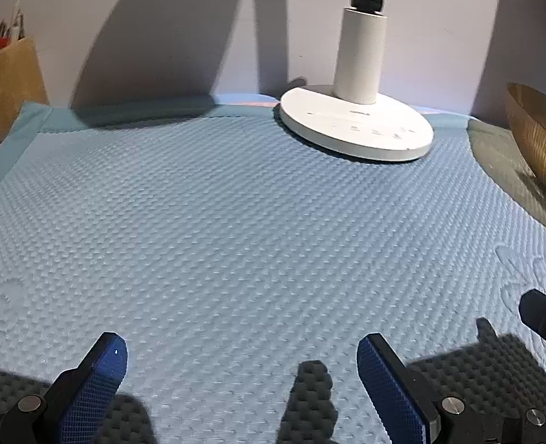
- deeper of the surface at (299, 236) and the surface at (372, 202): The surface at (372, 202).
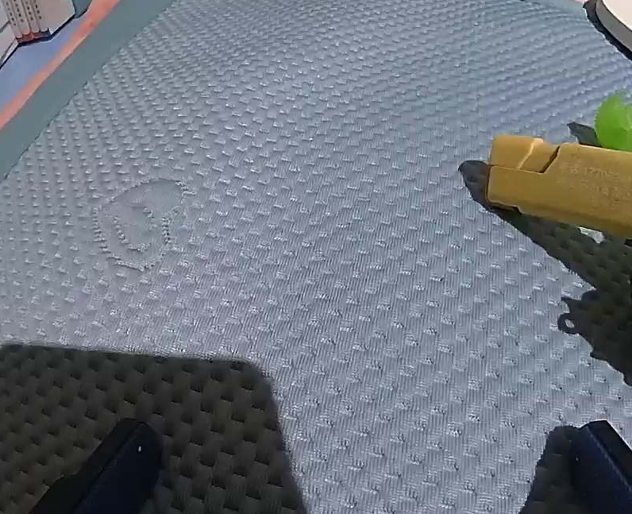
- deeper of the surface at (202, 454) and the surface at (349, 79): The surface at (349, 79).
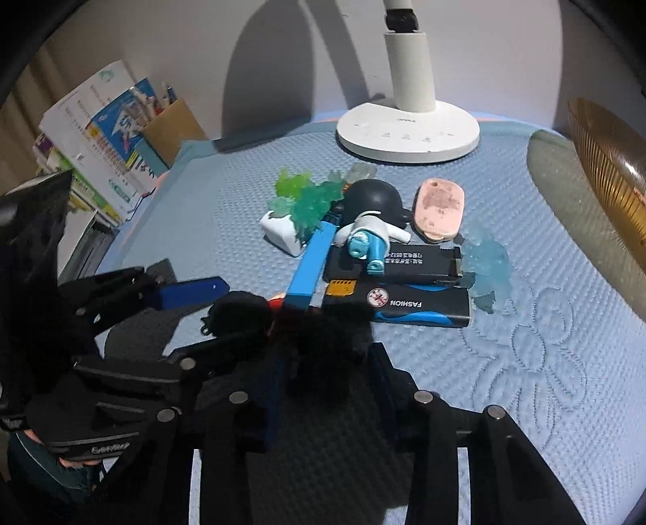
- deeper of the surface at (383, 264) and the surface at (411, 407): The surface at (383, 264).
